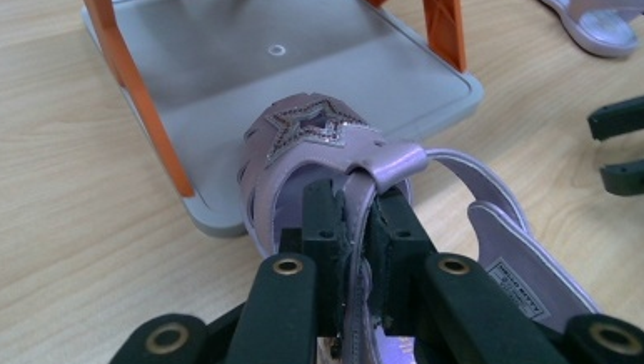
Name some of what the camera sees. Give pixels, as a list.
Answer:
- orange posts (122, 80)
- lilac sandal (307, 131)

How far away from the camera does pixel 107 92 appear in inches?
10.16

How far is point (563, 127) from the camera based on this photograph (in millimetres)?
290

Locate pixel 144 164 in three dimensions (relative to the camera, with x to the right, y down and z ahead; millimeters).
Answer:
(-113, -11, 226)

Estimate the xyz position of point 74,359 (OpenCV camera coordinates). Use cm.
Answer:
(-11.3, 8.1, 15.9)

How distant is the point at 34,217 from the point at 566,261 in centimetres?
31.0

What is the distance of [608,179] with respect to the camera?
23.0 cm

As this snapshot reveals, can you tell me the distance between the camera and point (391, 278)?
78mm

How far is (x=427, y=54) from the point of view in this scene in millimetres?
311

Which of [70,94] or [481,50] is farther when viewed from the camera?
[481,50]

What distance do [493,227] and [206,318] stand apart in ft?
0.451

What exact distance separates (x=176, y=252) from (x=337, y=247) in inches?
5.71

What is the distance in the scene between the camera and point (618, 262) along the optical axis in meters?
0.222

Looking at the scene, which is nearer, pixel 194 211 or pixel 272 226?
pixel 272 226

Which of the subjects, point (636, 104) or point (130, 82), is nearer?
point (130, 82)

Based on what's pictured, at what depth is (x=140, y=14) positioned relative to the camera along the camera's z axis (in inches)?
11.90

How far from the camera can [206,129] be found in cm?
23.6

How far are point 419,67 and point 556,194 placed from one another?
13.9 centimetres
